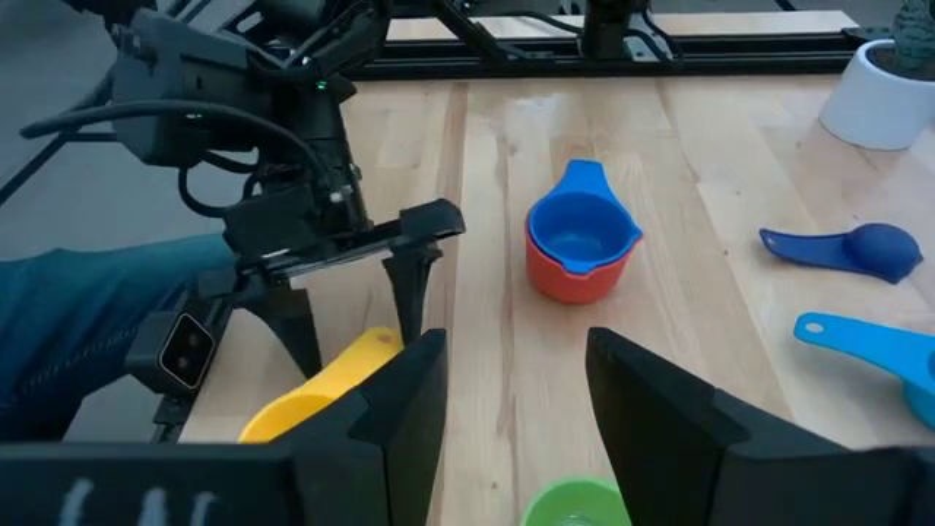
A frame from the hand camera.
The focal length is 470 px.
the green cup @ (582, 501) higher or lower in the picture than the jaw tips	lower
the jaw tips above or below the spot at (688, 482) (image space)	above
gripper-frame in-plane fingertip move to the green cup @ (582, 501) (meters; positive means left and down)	[-0.053, 0.161]
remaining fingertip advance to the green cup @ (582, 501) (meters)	0.104
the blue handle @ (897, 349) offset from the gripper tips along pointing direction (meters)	0.173
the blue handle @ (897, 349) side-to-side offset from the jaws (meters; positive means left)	-0.271
